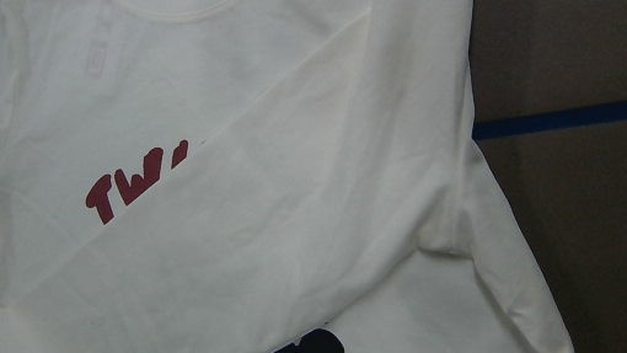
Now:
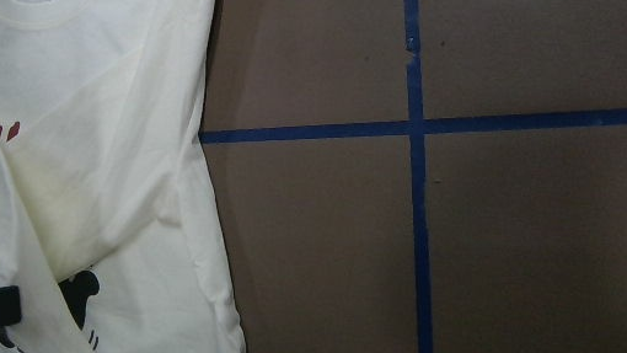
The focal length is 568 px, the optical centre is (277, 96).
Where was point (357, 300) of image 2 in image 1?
out of view
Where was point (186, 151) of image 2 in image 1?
[466, 154]
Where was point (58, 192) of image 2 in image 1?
[261, 227]
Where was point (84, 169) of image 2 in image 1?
[296, 192]
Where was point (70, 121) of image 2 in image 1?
[264, 131]
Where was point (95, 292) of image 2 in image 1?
out of view
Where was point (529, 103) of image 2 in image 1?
out of view
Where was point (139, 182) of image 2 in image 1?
[395, 203]
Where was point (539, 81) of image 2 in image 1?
out of view
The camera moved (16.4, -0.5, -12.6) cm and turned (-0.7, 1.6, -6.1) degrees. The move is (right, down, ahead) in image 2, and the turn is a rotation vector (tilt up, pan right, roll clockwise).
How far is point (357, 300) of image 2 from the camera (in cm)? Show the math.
Same point in image 1: out of view, so can't triangulate
Estimated depth ≈ 39.4 cm
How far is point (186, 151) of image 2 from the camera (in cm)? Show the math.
Same point in image 1: (466, 154)
Lens distortion: small
Without the rotation = (466, 154) rotated by (0.7, -1.6, 6.1) degrees = (442, 165)
Shift in x = 442 - 186 = 256 px
Pixels from centre = 442 - 277 = 165 px
Depth = (focal length × move right - pixels from centre × move ahead) / shift = (568 × 16.4 - 165 × (-12.6)) / 256 = (9315.2 - (-2079)) / 256 = 11394.2 / 256 = 44.5 cm
